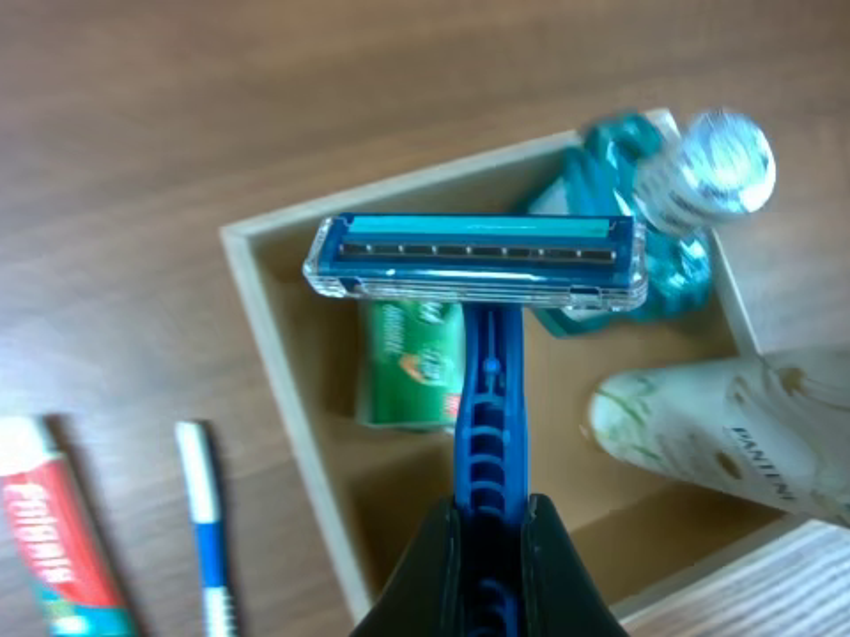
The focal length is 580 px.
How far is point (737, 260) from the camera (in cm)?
36.2
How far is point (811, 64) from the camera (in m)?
0.392
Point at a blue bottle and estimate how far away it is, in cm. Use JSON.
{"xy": [691, 179], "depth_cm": 16.2}
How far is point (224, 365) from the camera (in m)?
0.294
